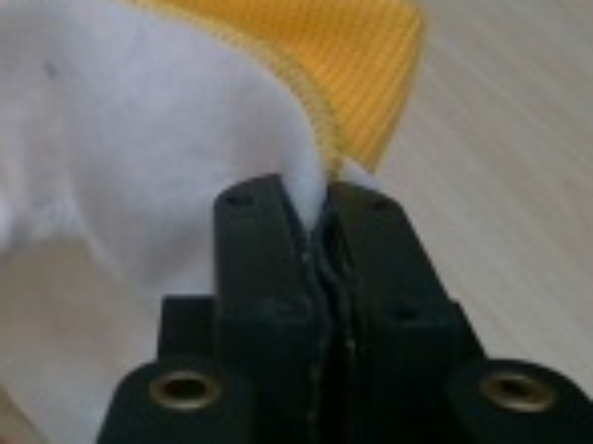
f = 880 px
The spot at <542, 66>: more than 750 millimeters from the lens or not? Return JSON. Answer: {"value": false}
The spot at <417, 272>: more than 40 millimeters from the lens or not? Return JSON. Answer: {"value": true}
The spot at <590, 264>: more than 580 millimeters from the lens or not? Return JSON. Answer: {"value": false}
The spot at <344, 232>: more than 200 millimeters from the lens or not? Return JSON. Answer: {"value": false}
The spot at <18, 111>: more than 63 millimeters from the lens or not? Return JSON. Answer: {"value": true}
